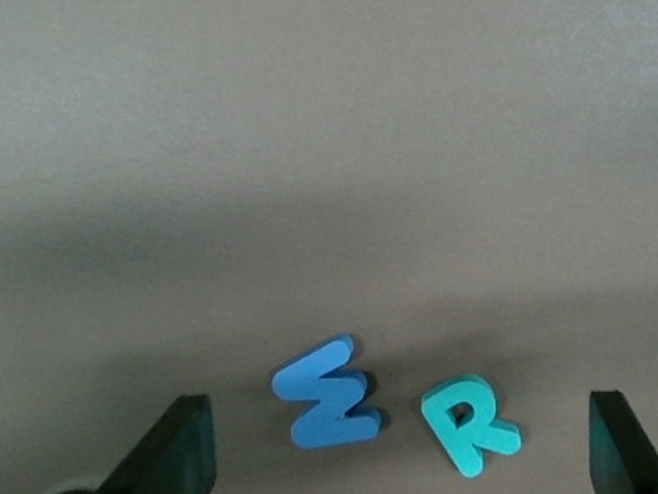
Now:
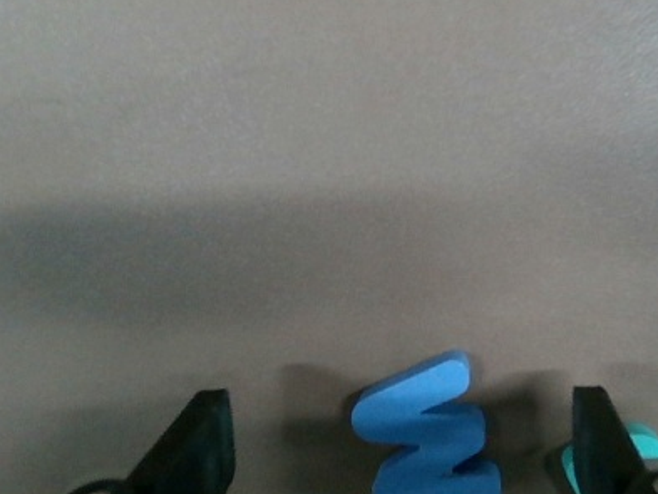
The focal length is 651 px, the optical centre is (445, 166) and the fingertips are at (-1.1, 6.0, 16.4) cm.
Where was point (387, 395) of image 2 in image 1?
[295, 367]
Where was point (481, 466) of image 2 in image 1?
[364, 411]
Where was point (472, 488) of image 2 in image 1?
[359, 426]
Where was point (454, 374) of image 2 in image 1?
[340, 350]
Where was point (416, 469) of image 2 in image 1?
[319, 416]
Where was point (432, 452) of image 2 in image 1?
[329, 404]
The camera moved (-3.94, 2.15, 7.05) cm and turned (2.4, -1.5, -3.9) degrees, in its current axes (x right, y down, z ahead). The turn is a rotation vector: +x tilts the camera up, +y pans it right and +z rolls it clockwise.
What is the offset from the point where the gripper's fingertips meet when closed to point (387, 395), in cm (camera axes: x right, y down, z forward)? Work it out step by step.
Match in image 1: (295, 367)
Lens distortion: small
Without the rotation = (295, 367) rotated by (-2.4, 1.5, 3.9) degrees = (297, 386)
Disparity in x = 297 − 387 = -90 px
Pixels from centre = 297 − 445 = -148 px
Depth = (focal length × move right − pixels from centre × move ahead) / disparity = (651 × (-3.94) − (-148) × 7.05) / (-90) = (-2564.94 − (-1043.4)) / (-90) = -1521.54 / (-90) = 16.9 cm
Right of the camera = (x − centre x) × depth / focal length = (387 − 445) × 16.9 / 651 = -1.5 cm
Down from the camera = (y − centre y) × depth / focal length = (395 − 166) × 16.9 / 651 = 5.9 cm
From the fingertips = (right, down, depth) − fingertips = (-1.5, 5.9, 16.9) − (-1.1, 6.0, 16.4) = (-0.4, -0.1, 0.5) cm
Would closing now pinch that exact spot? maybe
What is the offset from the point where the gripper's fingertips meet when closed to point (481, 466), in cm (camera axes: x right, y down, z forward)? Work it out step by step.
Match in image 1: (364, 411)
Lens distortion: small
Without the rotation = (364, 411) rotated by (-2.4, 1.5, 3.9) degrees = (362, 436)
Disparity in x = 362 − 481 = -119 px
Pixels from centre = 362 − 445 = -83 px
Depth = (focal length × move right − pixels from centre × move ahead) / disparity = (651 × (-3.94) − (-83) × 7.05) / (-119) = (-2564.94 − (-585.15)) / (-119) = -1979.79 / (-119) = 16.6 cm
Right of the camera = (x − centre x) × depth / focal length = (481 − 445) × 16.6 / 651 = 0.9 cm
Down from the camera = (y − centre y) × depth / focal length = (466 − 166) × 16.6 / 651 = 7.6 cm
From the fingertips = (right, down, depth) − fingertips = (0.9, 7.6, 16.6) − (-1.1, 6.0, 16.4) = (2.0, 1.6, 0.2) cm
Would closing now pinch that exact spot? maybe
